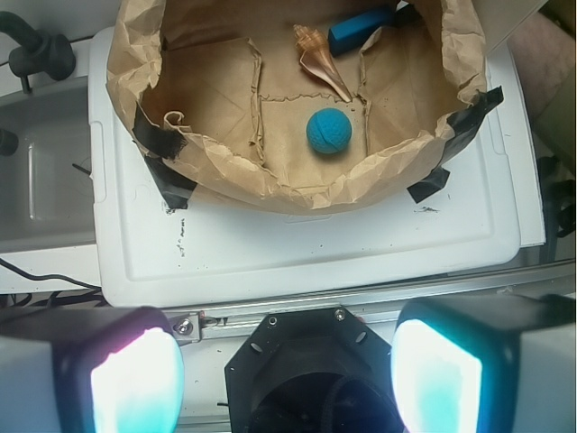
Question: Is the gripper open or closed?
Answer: The gripper is open.

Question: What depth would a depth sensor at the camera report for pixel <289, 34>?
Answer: 29.3 centimetres

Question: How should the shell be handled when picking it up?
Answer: Grip it gently; it may chip.

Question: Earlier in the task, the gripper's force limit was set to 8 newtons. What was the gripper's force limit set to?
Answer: The force limit was set to 8 newtons.

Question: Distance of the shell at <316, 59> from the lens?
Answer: 27.6 centimetres

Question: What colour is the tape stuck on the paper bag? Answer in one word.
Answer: Black

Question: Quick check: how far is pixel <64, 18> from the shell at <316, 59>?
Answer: 26.6 centimetres

